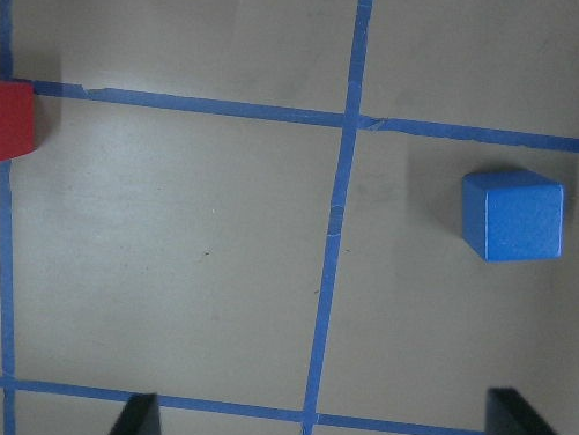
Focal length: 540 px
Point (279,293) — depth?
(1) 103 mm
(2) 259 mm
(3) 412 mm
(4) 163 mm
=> 3
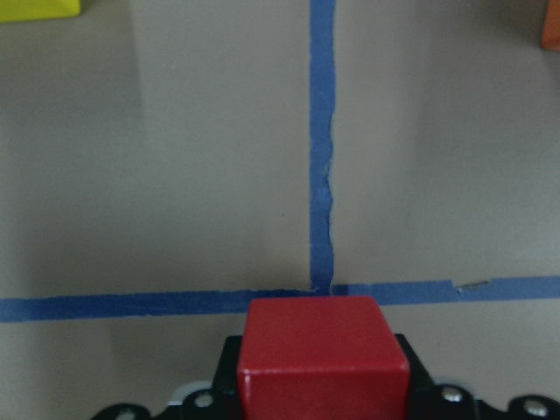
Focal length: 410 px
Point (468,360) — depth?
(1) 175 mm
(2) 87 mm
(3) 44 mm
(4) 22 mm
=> 1
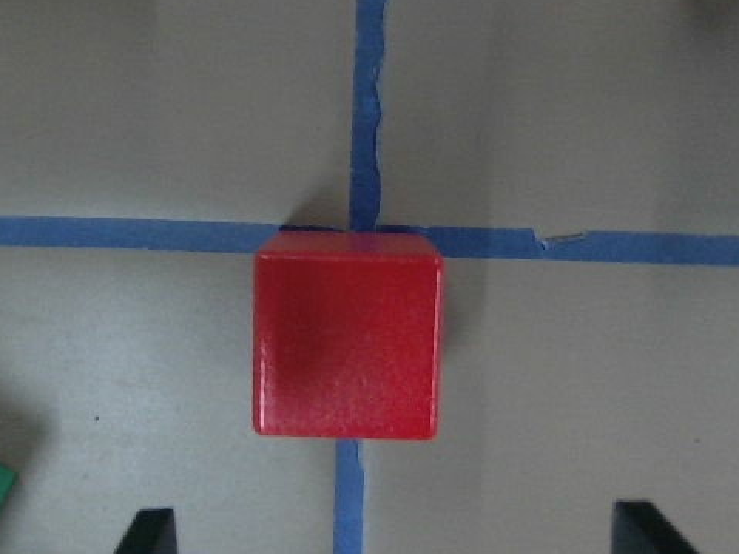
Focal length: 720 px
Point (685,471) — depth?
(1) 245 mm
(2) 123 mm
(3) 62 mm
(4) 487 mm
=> 1
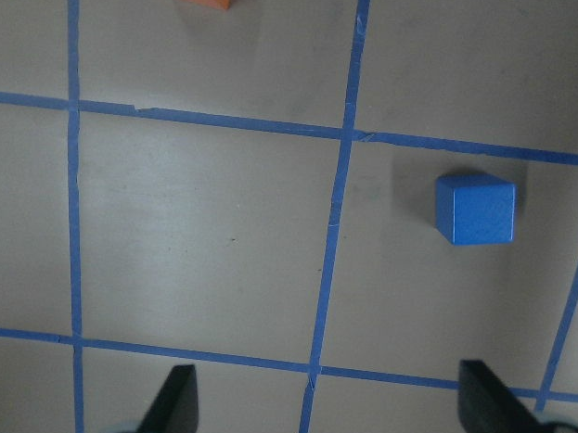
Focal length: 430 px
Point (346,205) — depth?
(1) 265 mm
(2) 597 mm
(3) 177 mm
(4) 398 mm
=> 4
